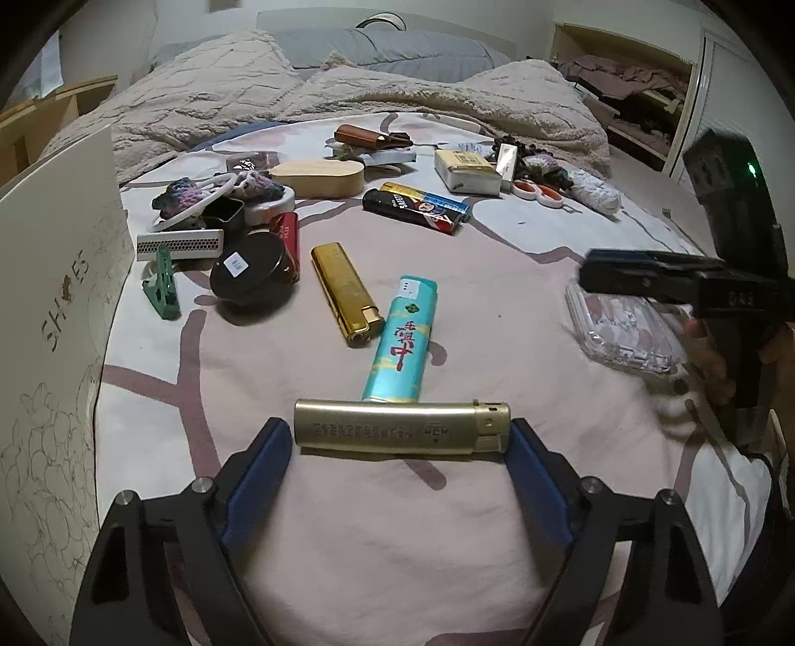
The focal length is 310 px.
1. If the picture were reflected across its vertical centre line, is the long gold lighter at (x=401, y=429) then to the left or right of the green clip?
left
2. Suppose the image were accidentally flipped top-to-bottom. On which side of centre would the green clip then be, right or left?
left
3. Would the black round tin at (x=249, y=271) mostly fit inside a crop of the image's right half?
no
